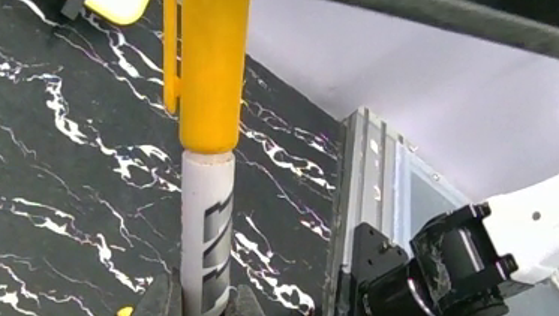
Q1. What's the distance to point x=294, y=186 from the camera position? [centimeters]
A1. 63.6

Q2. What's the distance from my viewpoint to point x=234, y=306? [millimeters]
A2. 123

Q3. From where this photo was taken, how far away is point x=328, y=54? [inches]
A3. 29.6

